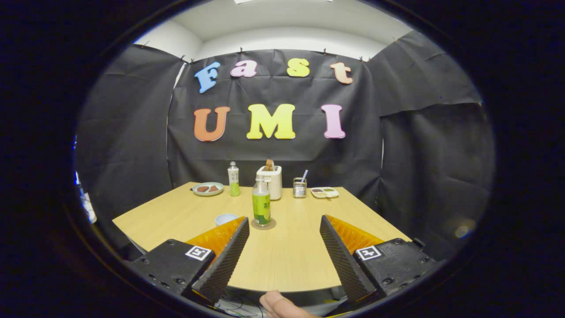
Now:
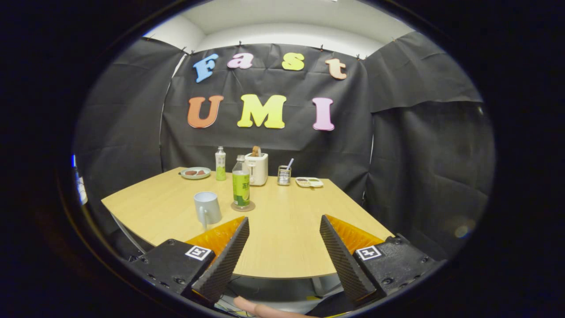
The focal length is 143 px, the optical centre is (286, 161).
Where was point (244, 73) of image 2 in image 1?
[249, 82]
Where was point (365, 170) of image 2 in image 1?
[377, 175]
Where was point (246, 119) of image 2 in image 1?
[256, 130]
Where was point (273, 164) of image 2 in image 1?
[286, 176]
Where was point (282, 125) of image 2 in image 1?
[293, 135]
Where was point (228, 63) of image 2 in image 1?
[232, 72]
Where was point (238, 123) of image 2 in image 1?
[248, 135]
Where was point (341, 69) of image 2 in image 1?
[347, 73]
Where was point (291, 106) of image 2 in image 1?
[301, 114]
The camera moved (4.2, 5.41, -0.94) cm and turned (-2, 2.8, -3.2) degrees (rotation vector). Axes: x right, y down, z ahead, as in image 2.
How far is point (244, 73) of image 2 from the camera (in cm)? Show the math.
In image 1: (249, 82)
Lens distortion: too large to triangulate
Estimated depth: about 91.4 cm
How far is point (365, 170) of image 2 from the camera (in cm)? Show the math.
In image 1: (377, 175)
Lens distortion: too large to triangulate
Estimated depth: about 105.2 cm
